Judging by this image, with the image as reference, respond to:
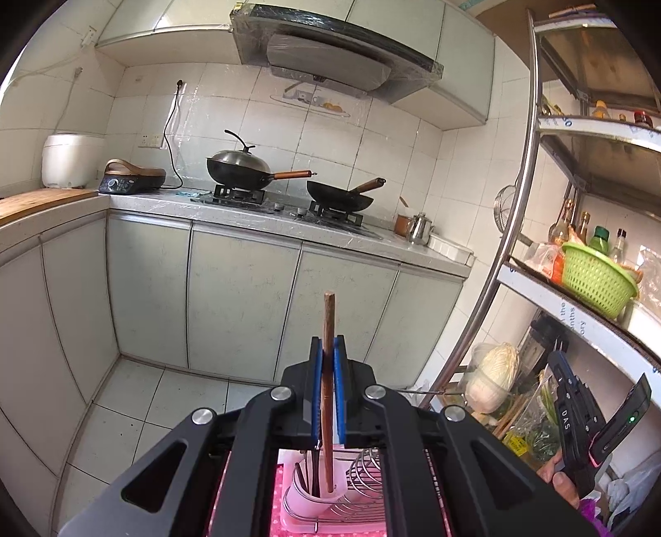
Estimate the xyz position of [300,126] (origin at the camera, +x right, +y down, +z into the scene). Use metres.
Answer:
(-0.152, -0.829, 1.191)

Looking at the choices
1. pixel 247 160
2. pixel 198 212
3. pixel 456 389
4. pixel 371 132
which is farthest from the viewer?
pixel 371 132

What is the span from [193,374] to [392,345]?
0.955 metres

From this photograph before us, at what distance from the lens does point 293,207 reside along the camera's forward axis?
1032 mm

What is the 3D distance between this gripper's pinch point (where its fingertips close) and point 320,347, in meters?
0.018

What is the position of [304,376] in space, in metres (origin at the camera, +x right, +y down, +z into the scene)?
(-0.010, 0.038, 0.095)

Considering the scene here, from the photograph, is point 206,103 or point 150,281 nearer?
point 150,281

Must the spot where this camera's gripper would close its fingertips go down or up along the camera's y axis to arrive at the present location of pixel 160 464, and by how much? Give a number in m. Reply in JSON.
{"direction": "down", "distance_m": 0.017}

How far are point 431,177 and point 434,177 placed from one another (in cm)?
3.2

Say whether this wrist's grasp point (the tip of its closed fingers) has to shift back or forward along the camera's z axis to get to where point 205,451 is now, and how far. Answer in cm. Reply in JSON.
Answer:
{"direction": "back", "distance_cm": 7.6}

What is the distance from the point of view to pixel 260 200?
105.8cm

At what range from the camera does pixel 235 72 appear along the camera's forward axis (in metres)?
0.980

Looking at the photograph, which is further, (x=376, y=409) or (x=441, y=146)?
(x=441, y=146)

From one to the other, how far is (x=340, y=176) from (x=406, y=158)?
437 millimetres

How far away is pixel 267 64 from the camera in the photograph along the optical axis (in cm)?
98.4

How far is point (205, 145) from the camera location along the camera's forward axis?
43.95 inches

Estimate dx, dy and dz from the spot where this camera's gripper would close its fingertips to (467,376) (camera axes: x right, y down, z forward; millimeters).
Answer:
(348, 207, 408)

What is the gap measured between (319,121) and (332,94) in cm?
19.1

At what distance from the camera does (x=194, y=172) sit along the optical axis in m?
1.157

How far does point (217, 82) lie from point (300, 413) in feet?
5.131

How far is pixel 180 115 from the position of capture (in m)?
1.006

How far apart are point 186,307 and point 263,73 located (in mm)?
1256

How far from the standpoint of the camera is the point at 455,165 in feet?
4.035

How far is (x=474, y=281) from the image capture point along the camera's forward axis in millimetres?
1030

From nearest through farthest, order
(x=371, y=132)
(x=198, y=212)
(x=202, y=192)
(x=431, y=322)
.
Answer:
(x=198, y=212)
(x=202, y=192)
(x=431, y=322)
(x=371, y=132)

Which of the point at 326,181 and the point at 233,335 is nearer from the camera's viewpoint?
the point at 233,335

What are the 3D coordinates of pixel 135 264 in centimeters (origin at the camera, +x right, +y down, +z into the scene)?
(-72.5, -6.1, 75.6)
